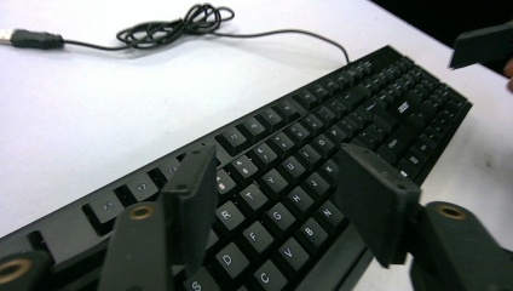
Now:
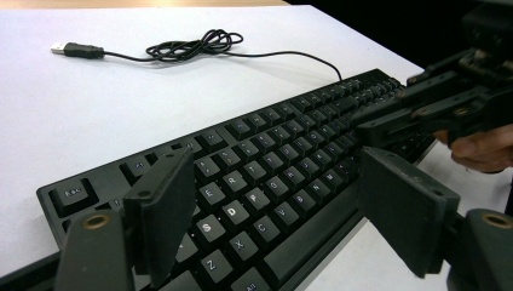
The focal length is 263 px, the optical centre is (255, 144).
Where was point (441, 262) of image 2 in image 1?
on the gripper
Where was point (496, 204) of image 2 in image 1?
out of view
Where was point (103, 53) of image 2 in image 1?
[62, 42]
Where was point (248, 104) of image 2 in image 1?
[243, 100]
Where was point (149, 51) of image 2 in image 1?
[121, 37]
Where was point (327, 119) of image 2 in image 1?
[336, 117]
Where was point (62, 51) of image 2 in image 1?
[8, 41]
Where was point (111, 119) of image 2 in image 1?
[75, 132]
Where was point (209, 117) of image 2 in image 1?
[197, 119]
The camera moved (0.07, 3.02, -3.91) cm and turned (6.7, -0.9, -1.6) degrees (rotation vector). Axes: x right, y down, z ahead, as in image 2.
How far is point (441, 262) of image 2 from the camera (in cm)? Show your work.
Match in image 1: it moves with the camera, so can't triangulate
Depth ≈ 7.0 cm
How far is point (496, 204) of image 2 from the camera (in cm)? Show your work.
Match in image 1: out of view, so can't triangulate
Depth ≈ 27.6 cm
